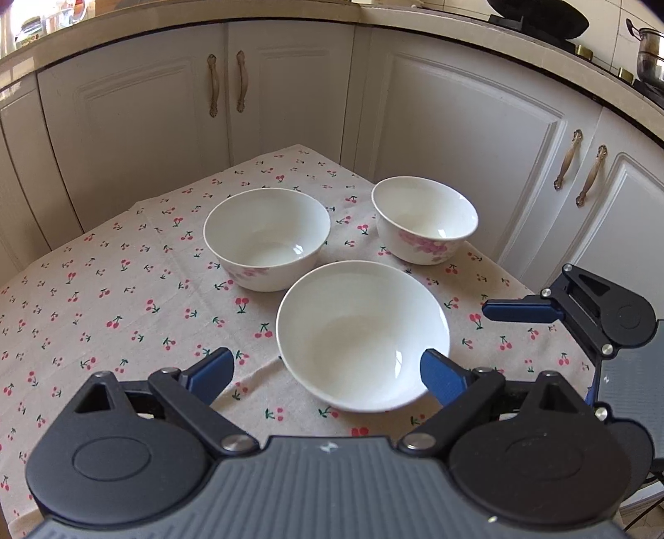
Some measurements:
i need the depth for pixel (374, 71)
Tell me briefly.
Answer:
0.675 meters or so.
Nearer to camera: pixel (391, 103), or pixel (546, 173)? Answer in a sentence.
Answer:
Pixel (546, 173) sits closer.
is the camera less than 0.2 meters away from pixel (369, 240)
Answer:
No.
If I'm looking through this camera, how far away is pixel (306, 342)? Answer in a sentence.
Answer:
I'd estimate 0.216 meters.
From this vantage point, how far off is pixel (364, 86)? Tell me briefly.
Answer:
About 0.723 meters from the camera.
How distant is pixel (500, 188) from pixel (374, 71)? Tell me briefly.
Answer:
Estimated: 0.440 meters.
